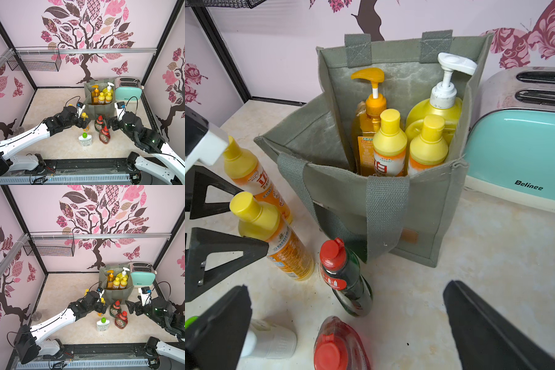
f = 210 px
please estimate depth for the orange pump bottle located at (368, 121)
I need it in centimeters. Don't use digits.
thirty-seven centimetres
please estimate depth for the small orange bottle located at (267, 231)
I need it in centimeters. Don't use digits.
twenty-seven centimetres
please estimate depth for the yellow pump bottle located at (437, 109)
I need it in centimeters. Don't use digits.
thirty-two centimetres
